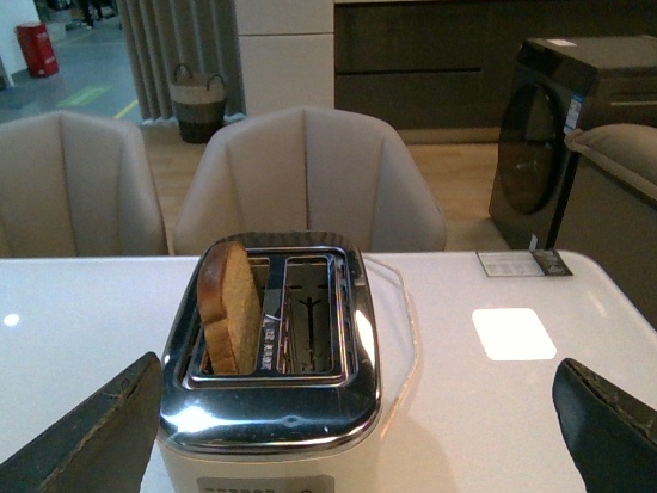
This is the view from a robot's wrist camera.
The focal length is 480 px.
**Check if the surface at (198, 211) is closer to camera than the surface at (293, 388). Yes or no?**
No

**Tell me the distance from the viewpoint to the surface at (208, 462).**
Looking through the camera, the surface at (208, 462) is about 26.8cm away.

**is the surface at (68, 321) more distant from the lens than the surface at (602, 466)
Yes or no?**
Yes

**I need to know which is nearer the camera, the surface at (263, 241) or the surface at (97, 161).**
Between the surface at (263, 241) and the surface at (97, 161), the one more in the foreground is the surface at (263, 241).

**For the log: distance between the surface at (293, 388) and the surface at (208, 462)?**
Straight-line distance, the surface at (293, 388) to the surface at (208, 462): 6.6cm.

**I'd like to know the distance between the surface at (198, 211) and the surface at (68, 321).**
Going straight from the surface at (198, 211) to the surface at (68, 321) covers 29.4cm.

